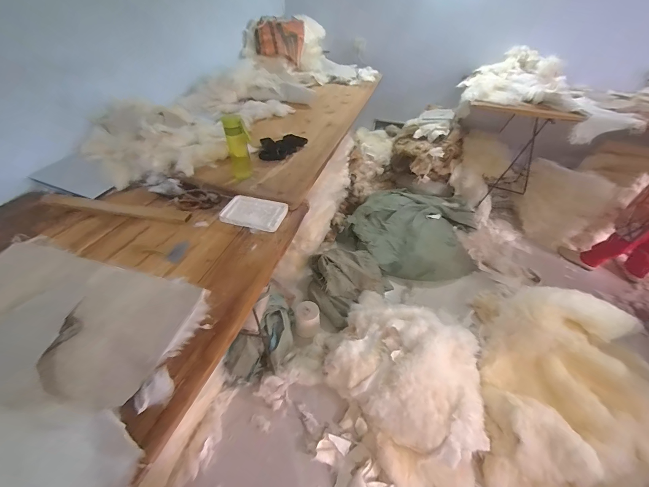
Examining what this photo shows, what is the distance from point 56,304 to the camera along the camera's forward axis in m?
0.62

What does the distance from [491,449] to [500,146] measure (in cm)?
217.6

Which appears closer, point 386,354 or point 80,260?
point 80,260

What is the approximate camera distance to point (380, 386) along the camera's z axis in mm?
1088

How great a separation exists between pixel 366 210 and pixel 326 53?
1.36m

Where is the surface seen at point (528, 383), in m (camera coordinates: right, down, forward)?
(0.905, 0.620, 1.248)

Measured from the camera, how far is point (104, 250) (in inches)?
29.94

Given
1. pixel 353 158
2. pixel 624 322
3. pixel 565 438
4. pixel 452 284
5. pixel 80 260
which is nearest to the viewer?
pixel 80 260

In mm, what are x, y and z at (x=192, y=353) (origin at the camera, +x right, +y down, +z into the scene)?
(-266, 221, 568)

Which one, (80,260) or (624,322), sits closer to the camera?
(80,260)

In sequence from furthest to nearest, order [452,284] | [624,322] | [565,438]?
[452,284] > [624,322] > [565,438]

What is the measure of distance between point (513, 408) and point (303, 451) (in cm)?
83.9

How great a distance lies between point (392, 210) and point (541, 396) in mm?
1317

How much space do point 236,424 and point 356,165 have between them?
1839 mm

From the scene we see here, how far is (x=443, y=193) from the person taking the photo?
8.058 feet

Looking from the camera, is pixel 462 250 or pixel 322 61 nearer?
pixel 462 250

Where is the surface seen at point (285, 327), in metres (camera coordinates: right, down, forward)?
(-0.192, 0.419, 1.402)

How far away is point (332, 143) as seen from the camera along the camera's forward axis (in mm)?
1282

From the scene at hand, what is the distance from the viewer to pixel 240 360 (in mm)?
1300

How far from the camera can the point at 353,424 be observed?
1.22 meters

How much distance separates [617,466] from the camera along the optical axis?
105.5cm

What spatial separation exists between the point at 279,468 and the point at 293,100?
70.24 inches

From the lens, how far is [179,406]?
19.49 inches
